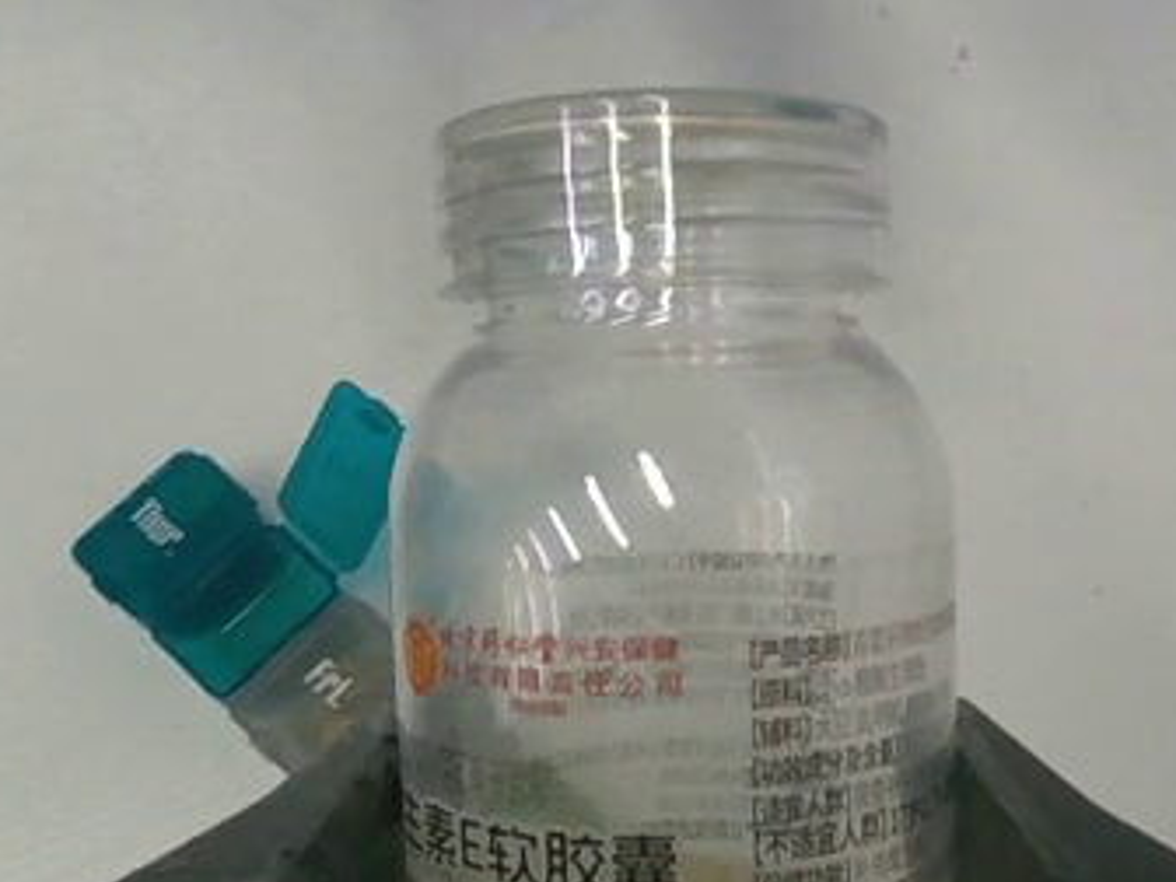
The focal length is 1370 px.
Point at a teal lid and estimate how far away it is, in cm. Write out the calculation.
Pixel: (187, 558)
Opposite edges: (148, 628), (262, 514)
Span in the image = sqrt((262 - 148)^2 + (628 - 514)^2) = 161 px
Physical span: about 3.7 cm
Depth = focal length * physical span / span in the image = 1370 * 3.7 / 161 = 31.5 cm
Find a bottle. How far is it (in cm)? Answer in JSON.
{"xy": [677, 495], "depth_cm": 10.1}
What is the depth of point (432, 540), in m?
0.107
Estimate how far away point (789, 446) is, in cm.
10.3
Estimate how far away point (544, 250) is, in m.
0.104
